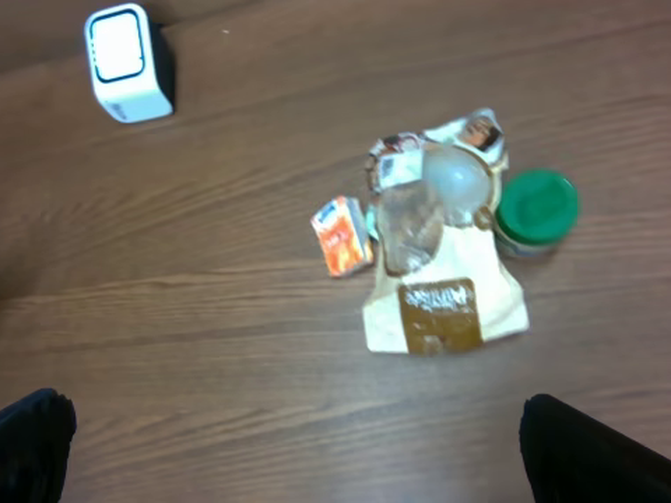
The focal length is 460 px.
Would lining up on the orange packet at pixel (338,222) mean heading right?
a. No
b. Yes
b

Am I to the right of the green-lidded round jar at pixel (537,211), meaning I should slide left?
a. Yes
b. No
b

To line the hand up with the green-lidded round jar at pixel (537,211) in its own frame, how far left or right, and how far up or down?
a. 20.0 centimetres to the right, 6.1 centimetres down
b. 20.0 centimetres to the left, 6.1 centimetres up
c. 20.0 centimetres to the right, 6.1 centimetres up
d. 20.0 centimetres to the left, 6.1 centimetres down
a

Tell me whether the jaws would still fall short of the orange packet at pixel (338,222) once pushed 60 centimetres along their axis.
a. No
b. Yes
a

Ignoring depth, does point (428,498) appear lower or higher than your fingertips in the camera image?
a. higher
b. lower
b

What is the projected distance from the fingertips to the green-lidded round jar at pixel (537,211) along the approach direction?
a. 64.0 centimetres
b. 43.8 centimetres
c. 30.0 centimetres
c

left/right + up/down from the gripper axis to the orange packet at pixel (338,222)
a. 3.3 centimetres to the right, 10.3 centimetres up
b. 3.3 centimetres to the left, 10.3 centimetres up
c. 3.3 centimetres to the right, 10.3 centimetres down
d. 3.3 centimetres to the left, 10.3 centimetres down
c

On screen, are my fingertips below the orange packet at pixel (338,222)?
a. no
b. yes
b

